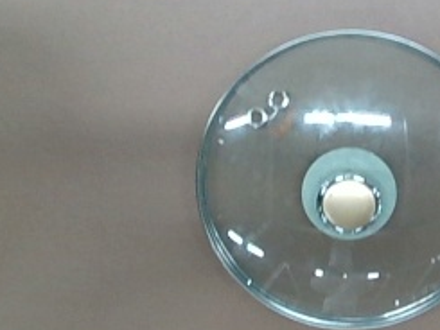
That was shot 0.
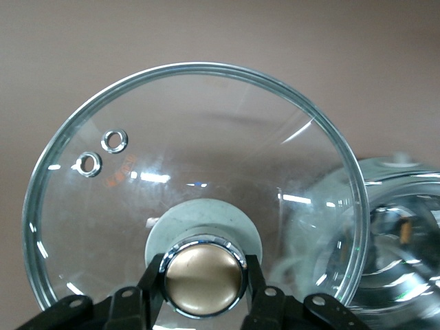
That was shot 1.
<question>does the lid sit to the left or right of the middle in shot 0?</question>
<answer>right</answer>
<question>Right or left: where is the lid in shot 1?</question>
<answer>left</answer>
